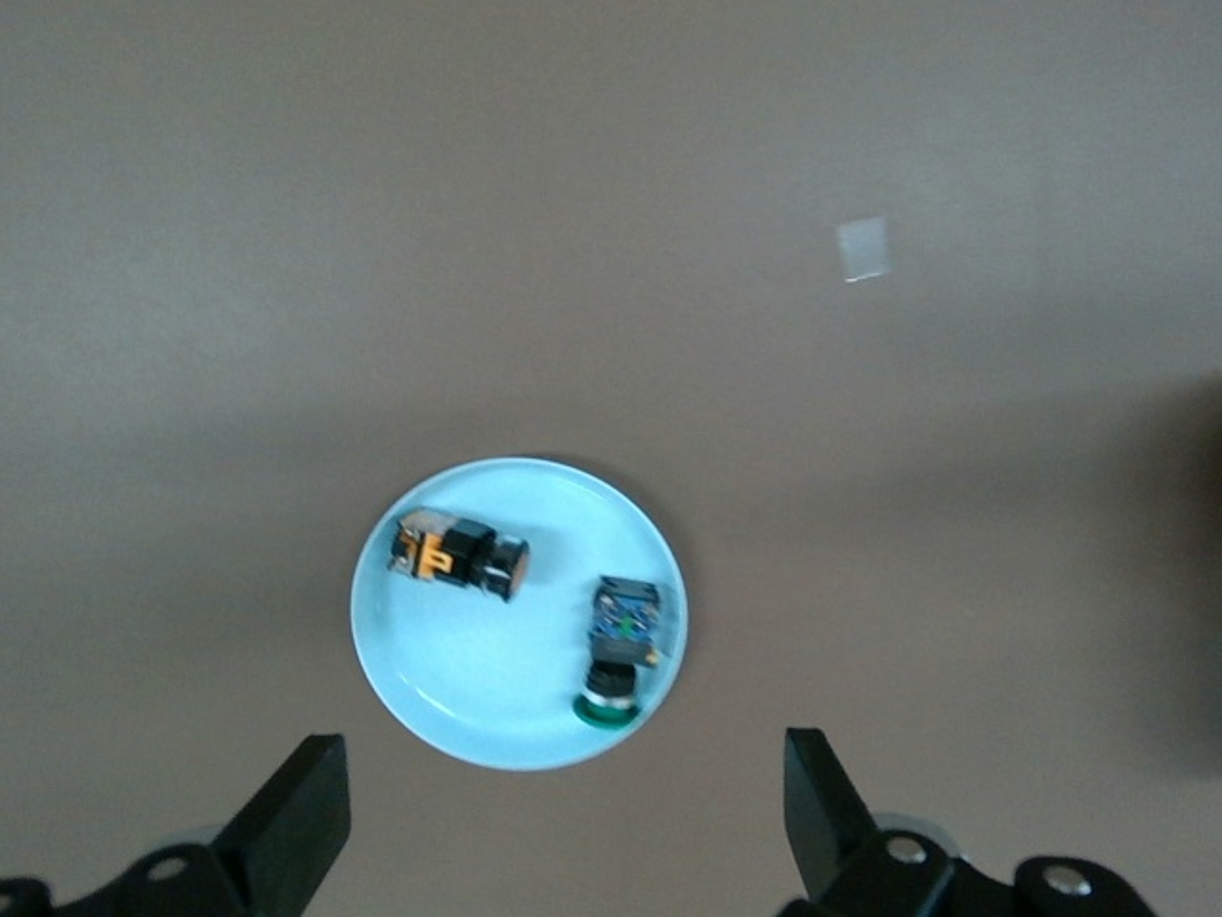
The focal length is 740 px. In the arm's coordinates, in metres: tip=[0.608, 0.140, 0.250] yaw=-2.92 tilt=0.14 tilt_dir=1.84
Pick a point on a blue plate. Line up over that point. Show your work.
Blue plate: pixel (482, 673)
Where the gripper would land: (594, 484)
Gap right in the image ~ -0.069 m
Gap up in the image ~ -0.116 m
Image right, in the arm's axes = (cos(yaw), sin(yaw)) = (cos(-2.92), sin(-2.92)) = (-0.976, -0.220)
Image up, in the arm's axes = (-sin(yaw), cos(yaw)) = (0.220, -0.976)
Move = gap right * image right + gap up * image up = -0.069 * (-0.976, -0.220) + (-0.116) * (0.220, -0.976) = (0.042, 0.128) m
Goal = tip + move = (0.608, 0.140) + (0.042, 0.128) = (0.650, 0.268) m
Length of the move = sqrt(0.042**2 + 0.128**2) = 0.135 m
Lined up to begin with (within 0.02 m)? 0.135 >= 0.02, so no
